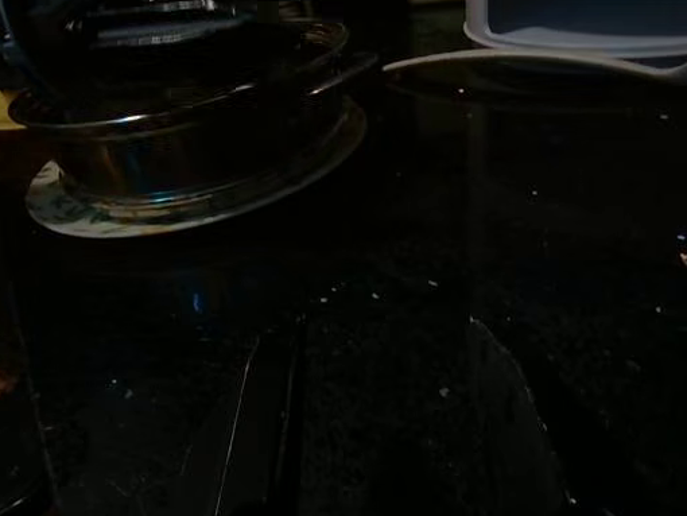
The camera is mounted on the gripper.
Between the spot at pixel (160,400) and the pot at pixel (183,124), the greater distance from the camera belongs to the pot at pixel (183,124).
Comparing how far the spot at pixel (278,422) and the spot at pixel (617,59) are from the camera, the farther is the spot at pixel (617,59).
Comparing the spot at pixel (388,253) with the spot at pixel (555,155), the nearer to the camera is the spot at pixel (388,253).
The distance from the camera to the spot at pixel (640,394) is 13.0 centimeters.
